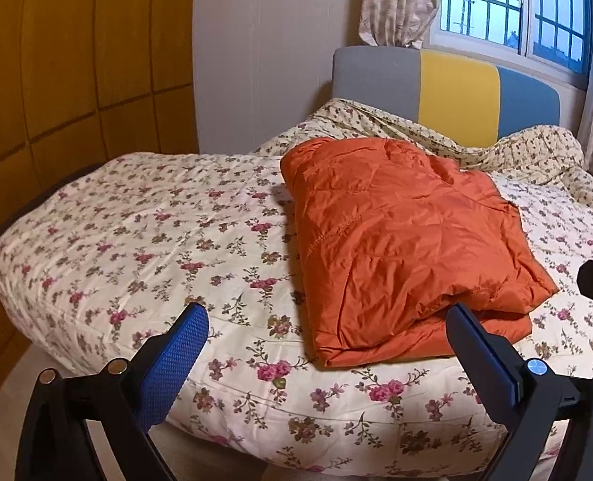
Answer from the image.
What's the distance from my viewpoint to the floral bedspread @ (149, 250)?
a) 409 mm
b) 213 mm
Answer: a
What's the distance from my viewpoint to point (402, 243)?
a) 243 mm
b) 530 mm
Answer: a
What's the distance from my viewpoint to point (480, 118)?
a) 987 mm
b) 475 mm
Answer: a
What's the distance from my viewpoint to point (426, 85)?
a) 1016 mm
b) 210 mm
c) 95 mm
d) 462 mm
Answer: a
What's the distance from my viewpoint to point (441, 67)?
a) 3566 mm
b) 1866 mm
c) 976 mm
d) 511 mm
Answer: c
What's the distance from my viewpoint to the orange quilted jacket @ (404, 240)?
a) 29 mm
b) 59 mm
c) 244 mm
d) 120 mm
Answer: c
